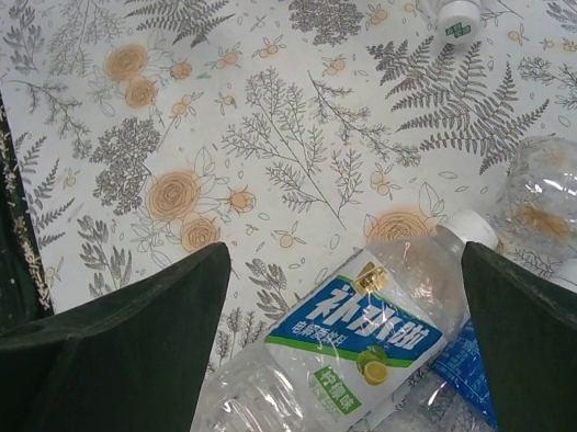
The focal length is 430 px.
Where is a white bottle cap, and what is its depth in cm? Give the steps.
Location: (466, 225)
Edges: (452, 215), (496, 245)
Apparent span = √((496 - 452)² + (245 - 215)²) = 53 px
Actual span ≈ 2.9 cm
Depth = focal length · actual span / apparent span = 430 · 2.9 / 53 = 23.5 cm
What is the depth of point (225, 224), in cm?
30.8
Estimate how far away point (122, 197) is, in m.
0.327
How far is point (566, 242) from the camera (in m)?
0.228
